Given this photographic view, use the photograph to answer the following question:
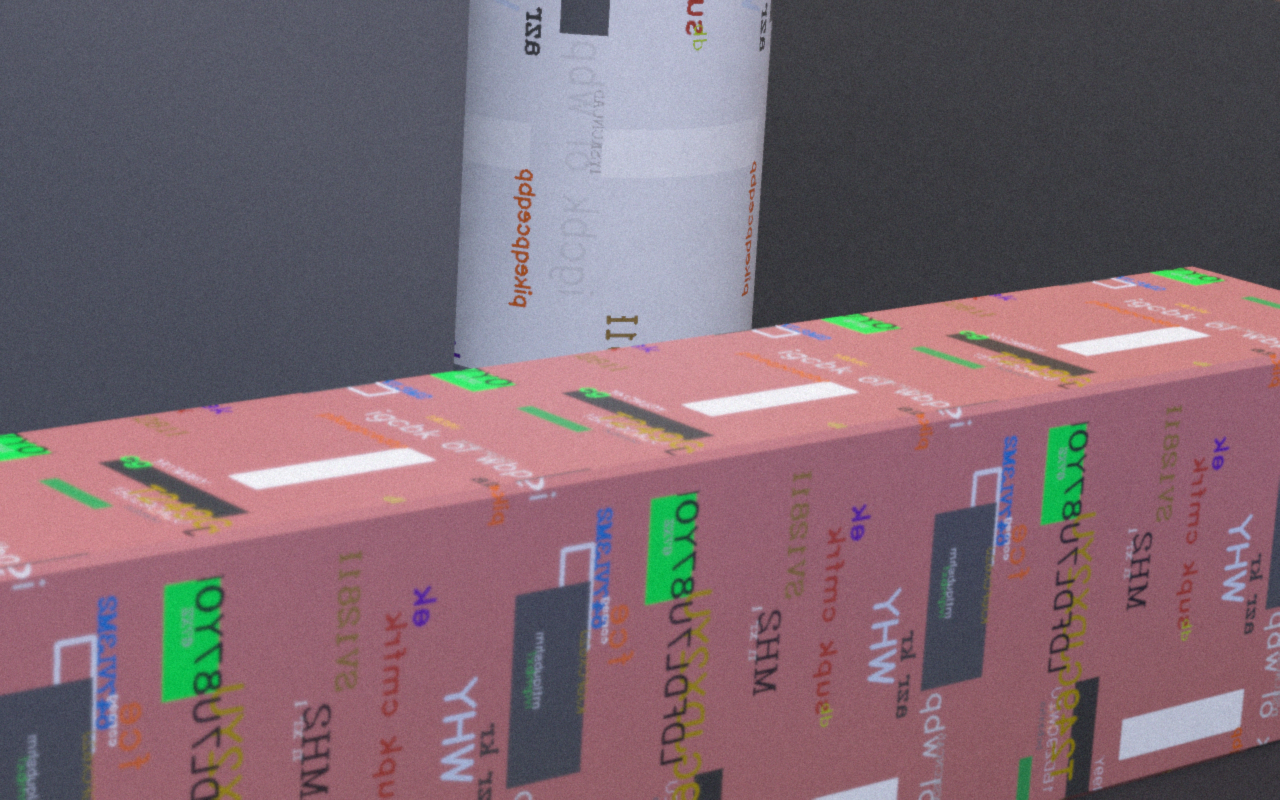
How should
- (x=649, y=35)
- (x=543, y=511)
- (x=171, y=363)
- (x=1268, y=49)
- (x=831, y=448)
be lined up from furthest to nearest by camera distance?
1. (x=1268, y=49)
2. (x=649, y=35)
3. (x=171, y=363)
4. (x=831, y=448)
5. (x=543, y=511)

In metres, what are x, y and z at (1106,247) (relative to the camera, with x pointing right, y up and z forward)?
(0.087, 0.029, 0.657)

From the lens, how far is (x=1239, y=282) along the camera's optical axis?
417mm

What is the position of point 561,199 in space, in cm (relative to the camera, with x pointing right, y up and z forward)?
(-1.1, 2.9, 51.1)

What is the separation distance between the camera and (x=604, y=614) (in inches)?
12.89

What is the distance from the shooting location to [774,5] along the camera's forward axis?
93.4 centimetres

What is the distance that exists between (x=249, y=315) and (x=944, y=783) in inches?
5.81

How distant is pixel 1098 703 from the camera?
1.234 ft

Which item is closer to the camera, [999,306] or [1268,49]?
[999,306]

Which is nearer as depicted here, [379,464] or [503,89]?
[379,464]

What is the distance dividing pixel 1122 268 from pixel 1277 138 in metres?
0.15

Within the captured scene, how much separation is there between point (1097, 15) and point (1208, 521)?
1.918 feet

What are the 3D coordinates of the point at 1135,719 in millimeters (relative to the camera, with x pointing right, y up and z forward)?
(54, -35, 381)

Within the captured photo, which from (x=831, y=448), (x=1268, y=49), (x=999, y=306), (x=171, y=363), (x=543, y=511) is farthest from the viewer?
(x=1268, y=49)

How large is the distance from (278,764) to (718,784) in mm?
53

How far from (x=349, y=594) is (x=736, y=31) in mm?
223

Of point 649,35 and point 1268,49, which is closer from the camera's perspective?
point 649,35

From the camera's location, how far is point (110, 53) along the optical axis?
0.46 m

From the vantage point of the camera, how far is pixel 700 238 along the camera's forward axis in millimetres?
519

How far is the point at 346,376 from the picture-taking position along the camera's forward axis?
0.48 m

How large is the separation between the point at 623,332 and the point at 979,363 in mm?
151

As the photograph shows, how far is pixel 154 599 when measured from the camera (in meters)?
0.29

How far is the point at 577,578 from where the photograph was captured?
324 millimetres
